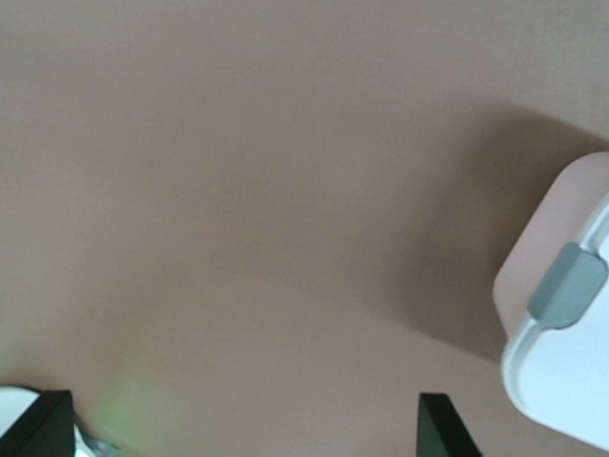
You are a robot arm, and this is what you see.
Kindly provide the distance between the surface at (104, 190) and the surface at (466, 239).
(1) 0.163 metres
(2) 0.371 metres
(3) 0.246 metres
(2)
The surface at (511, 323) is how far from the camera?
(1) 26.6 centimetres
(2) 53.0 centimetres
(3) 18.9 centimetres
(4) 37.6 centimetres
(2)
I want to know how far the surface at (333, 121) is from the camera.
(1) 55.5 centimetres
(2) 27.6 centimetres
(1)
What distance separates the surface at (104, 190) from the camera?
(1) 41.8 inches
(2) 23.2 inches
(2)
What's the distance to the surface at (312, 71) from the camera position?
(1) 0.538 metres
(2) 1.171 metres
(1)
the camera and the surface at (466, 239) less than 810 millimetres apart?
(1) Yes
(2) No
(1)
